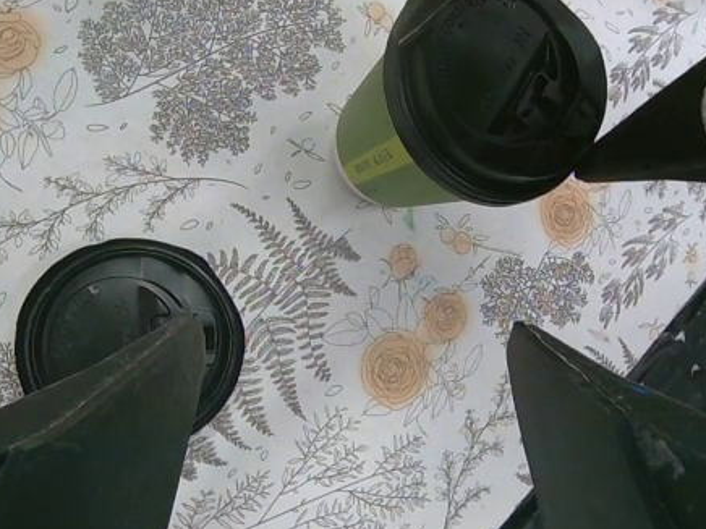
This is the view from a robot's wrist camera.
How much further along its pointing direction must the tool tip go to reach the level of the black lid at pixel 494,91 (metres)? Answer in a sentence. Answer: The forward distance from the fingertips along the tool axis to the black lid at pixel 494,91 is 0.110 metres.
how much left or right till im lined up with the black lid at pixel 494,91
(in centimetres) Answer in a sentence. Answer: With respect to the gripper tips, the lateral displacement of the black lid at pixel 494,91 is 4.8 centimetres to the right.
